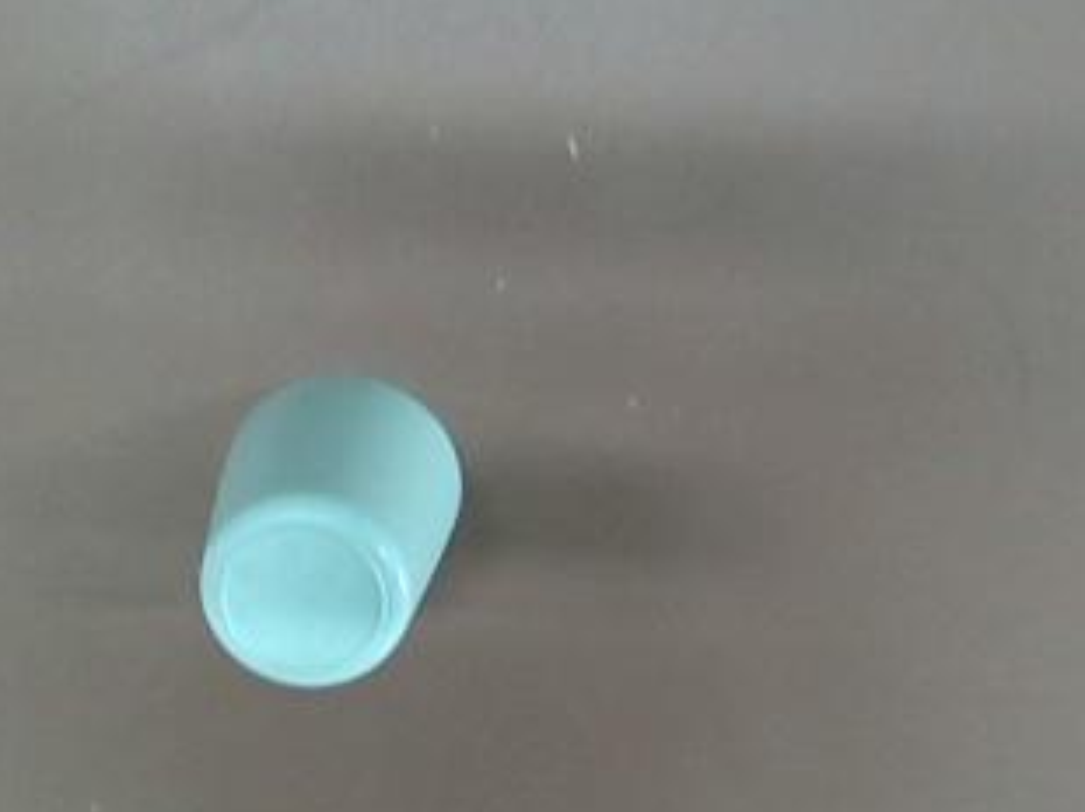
How broad is the light blue cup at pixel column 337, row 488? Use cm. Roughly is fine. Digits only.
Answer:
6
depth of the light blue cup at pixel column 337, row 488
Use cm. Roughly is fine. Digits only.
Answer:
36
